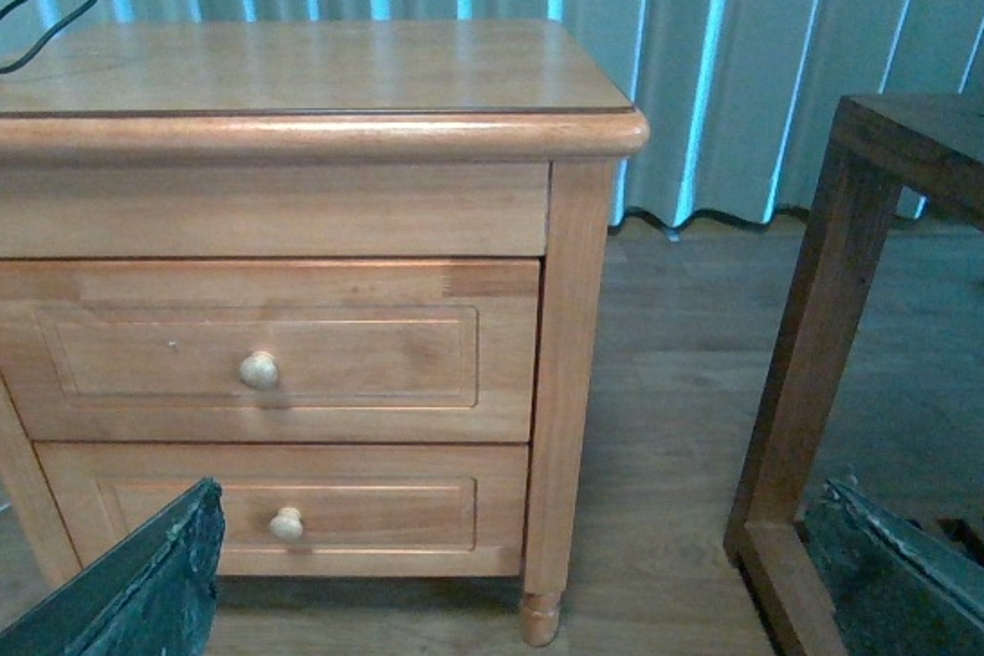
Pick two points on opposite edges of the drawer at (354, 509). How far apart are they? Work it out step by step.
Real size ≈ 36.7 cm
Edges: (59, 508), (523, 511)
Size in pixels = sqrt((523 - 59)^2 + (511 - 508)^2) = 464 px
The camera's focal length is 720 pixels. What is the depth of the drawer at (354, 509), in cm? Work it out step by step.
Distance = focal length * real size / size in pixels = 720 * 36.7 / 464 = 56.9 cm
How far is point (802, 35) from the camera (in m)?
1.254
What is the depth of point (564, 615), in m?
0.694
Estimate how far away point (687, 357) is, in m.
1.080
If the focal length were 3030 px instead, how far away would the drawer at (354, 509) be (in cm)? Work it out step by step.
Distance = focal length * real size / size in pixels = 3030 * 36.7 / 464 = 239.7 cm
